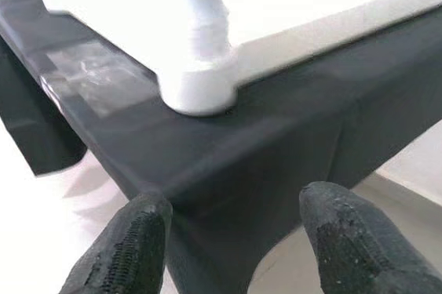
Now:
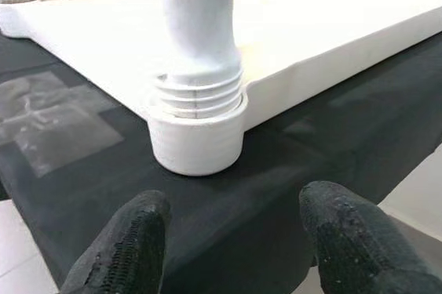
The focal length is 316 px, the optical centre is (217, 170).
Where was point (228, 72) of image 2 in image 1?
moved
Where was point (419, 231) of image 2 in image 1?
out of view
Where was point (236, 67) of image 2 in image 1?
moved
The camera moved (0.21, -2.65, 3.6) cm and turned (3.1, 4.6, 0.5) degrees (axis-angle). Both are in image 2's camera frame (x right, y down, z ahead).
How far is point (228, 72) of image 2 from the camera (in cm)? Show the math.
Match in image 1: it moved, so can't triangulate
Depth by eye ~ 14.8 cm
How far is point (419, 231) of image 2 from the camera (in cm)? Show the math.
Match in image 1: out of view, so can't triangulate
Depth by eye ~ 90.3 cm
